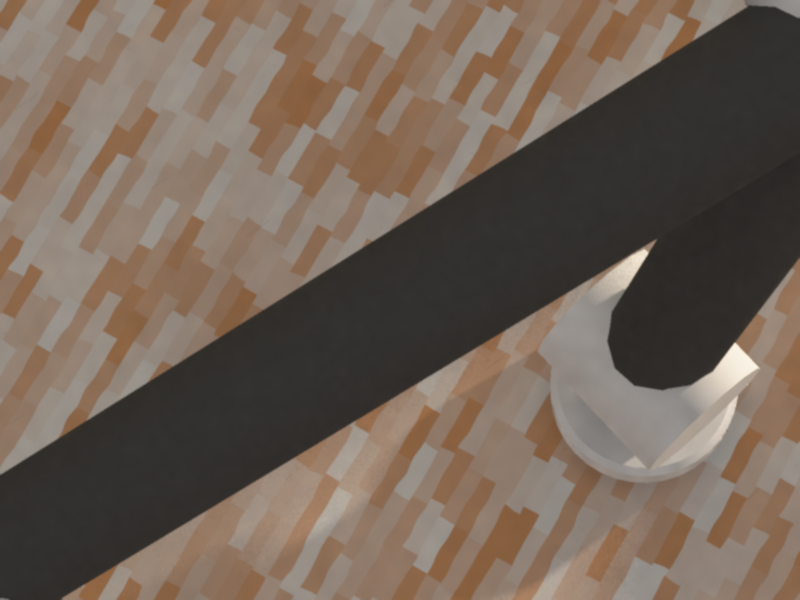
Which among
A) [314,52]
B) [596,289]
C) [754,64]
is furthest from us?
[314,52]

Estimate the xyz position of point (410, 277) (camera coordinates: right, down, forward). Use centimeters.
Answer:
(0.4, -0.9, 93.2)

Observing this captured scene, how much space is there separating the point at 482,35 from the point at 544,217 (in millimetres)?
472

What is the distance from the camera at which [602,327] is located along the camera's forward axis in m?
1.190

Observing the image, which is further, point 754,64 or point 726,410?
point 726,410

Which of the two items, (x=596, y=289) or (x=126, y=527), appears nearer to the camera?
(x=126, y=527)

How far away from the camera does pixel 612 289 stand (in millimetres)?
1192

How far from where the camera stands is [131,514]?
0.973 metres

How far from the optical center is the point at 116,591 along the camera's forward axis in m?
1.316

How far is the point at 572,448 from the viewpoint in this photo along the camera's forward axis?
1306 mm

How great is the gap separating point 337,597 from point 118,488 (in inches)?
14.10

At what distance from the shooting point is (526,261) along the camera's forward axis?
921 mm

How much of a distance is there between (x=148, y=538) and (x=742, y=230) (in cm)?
29.2

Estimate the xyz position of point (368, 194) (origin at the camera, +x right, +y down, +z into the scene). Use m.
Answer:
(-0.018, -0.061, 1.355)

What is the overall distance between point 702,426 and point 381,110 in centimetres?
27.9

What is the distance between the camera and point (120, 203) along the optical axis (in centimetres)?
136.4

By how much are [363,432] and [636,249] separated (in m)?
0.422

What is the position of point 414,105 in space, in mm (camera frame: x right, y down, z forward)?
(9, -114, 1364)

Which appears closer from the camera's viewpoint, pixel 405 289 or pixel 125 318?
pixel 405 289

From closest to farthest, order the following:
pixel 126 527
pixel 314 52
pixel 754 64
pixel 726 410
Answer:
pixel 754 64, pixel 126 527, pixel 726 410, pixel 314 52

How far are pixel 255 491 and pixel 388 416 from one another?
3.42 inches

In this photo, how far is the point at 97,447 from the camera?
975 millimetres

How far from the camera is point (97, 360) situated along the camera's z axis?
1345mm
